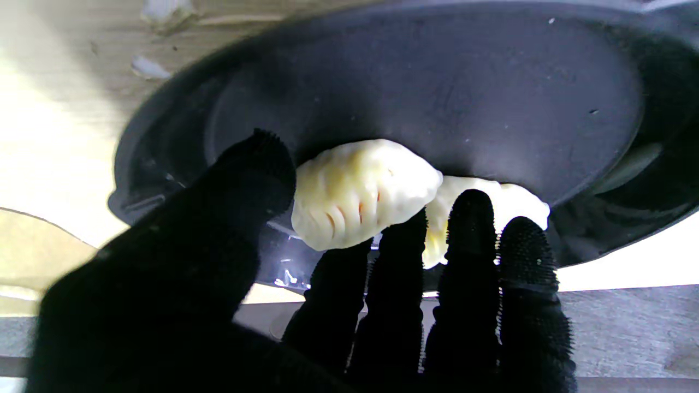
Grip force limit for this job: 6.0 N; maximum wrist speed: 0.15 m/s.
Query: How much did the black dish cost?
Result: The photo can't show what the dish cost.
Query: Please tell me whether pixel x=430, y=135 or pixel x=538, y=76 is farther from the camera.
Result: pixel x=430, y=135
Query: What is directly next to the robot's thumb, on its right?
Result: A dumpling with reddish slits.
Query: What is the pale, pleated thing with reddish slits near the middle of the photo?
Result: It looks like a dumpling.
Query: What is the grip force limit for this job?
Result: 6.0 N
